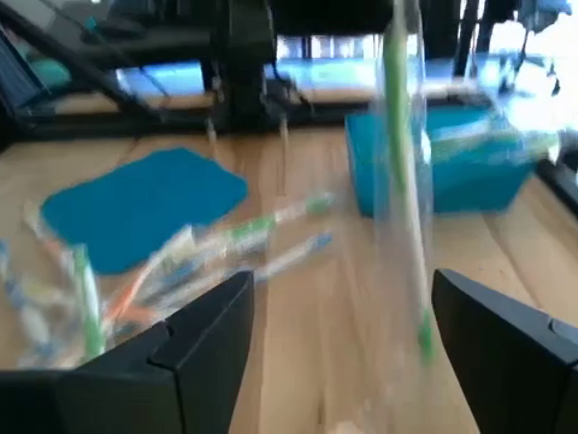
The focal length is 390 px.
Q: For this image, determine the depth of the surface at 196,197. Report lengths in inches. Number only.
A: 18.4
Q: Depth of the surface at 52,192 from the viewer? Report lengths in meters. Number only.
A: 0.495
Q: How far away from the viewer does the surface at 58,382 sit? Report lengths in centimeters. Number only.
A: 3.6
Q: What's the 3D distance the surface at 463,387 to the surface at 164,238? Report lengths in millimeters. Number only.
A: 363
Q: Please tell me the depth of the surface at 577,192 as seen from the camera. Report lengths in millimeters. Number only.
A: 403
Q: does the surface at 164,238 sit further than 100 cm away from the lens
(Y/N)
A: N.
